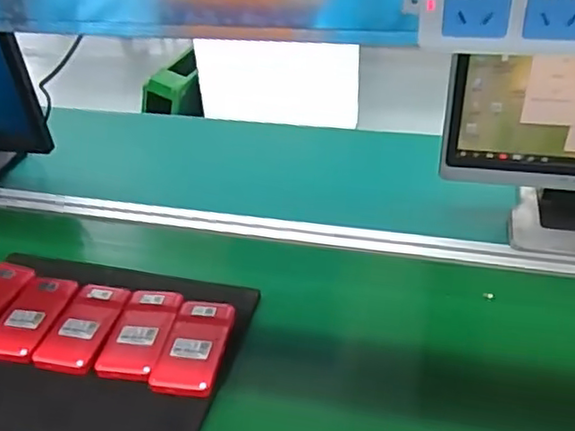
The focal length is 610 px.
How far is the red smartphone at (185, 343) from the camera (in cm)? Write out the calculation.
Opposite edges: (206, 301), (176, 395)
Real size across the view: about 10.4 cm
Size in pixels = sqrt((206 - 176)^2 + (395 - 301)^2) = 99 px
Distance from the camera = focal length * real size / size in pixels = 610 * 10.4 / 99 = 64.1 cm
